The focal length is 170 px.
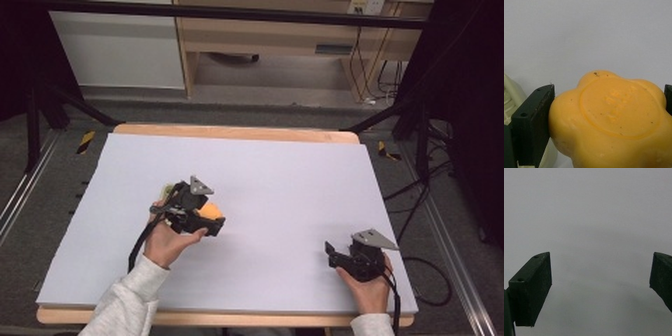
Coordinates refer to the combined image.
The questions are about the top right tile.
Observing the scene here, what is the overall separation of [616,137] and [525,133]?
0.035m

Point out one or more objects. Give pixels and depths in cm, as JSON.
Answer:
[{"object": "soap", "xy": [617, 123], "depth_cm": 6.8}]

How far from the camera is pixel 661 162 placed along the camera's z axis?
2.62 inches

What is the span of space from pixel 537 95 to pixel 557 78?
135mm

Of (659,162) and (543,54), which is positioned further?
(543,54)

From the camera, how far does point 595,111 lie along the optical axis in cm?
7.1

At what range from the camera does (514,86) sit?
0.182 metres

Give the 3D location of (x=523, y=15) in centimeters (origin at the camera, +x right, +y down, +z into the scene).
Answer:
(-9.9, -10.7, 26.4)

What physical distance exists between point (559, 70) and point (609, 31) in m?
0.092

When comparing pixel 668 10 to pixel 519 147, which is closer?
pixel 519 147

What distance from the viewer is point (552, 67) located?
0.224 metres

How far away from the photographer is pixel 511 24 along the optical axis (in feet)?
0.845

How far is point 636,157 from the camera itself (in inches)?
2.44

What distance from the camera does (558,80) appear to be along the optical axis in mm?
216

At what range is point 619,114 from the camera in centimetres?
7.0

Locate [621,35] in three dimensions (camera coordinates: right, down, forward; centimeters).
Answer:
(4.8, -6.9, 24.0)

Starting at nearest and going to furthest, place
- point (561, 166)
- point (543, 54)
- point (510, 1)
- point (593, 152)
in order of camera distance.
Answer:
point (593, 152), point (561, 166), point (543, 54), point (510, 1)

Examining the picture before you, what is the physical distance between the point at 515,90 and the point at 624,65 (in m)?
0.135
